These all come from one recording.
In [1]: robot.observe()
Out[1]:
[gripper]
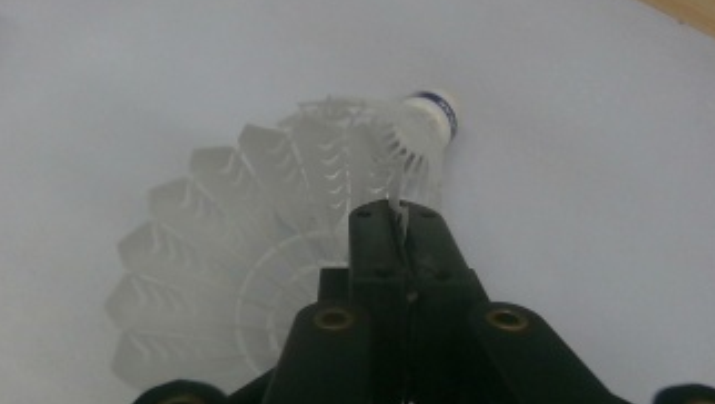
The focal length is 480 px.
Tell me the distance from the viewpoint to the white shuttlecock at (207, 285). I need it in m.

0.159 m

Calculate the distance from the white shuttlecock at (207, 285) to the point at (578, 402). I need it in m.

0.128 m

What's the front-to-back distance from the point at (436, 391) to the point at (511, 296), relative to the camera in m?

0.113 m

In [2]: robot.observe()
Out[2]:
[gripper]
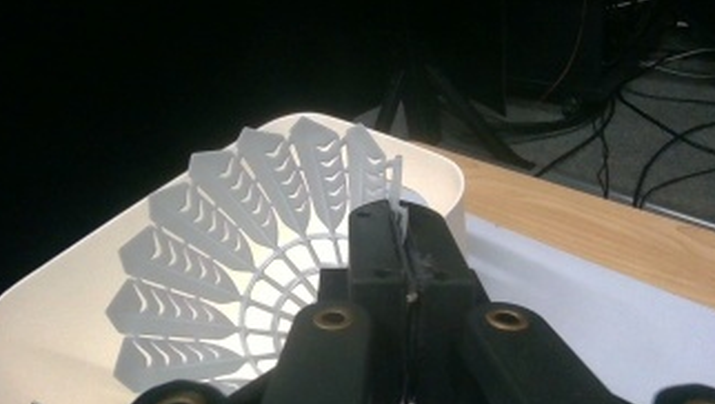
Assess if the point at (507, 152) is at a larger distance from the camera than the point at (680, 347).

Yep

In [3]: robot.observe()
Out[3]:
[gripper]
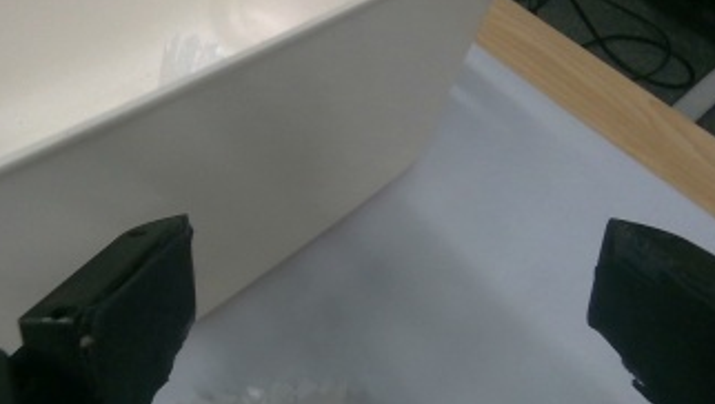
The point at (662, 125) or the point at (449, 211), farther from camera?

The point at (662, 125)

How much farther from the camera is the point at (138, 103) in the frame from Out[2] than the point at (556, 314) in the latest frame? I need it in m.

0.924 m

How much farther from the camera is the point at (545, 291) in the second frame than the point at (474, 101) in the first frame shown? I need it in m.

0.140 m

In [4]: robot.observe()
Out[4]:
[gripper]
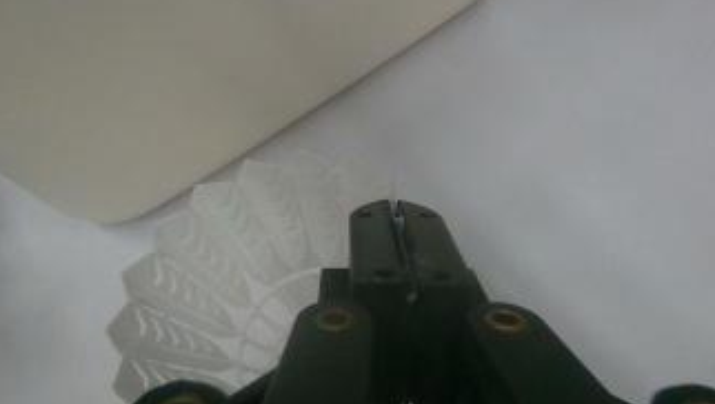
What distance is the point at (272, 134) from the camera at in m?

0.214 m

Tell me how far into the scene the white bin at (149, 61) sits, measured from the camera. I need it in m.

0.141 m

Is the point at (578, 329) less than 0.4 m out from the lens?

Yep

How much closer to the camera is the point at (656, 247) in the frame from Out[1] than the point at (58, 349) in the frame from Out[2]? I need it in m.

0.090 m

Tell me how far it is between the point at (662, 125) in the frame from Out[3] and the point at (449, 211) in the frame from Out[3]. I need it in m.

0.208 m

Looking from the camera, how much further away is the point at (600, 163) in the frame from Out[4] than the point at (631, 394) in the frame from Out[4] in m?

0.041 m

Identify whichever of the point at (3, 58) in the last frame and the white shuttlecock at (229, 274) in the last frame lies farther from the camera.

The white shuttlecock at (229, 274) in the last frame

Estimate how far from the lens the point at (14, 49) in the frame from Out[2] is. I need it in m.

0.972 m

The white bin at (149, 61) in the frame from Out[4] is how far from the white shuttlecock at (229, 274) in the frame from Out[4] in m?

0.071 m

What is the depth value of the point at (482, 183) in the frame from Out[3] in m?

0.283 m

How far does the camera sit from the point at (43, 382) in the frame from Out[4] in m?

0.180 m

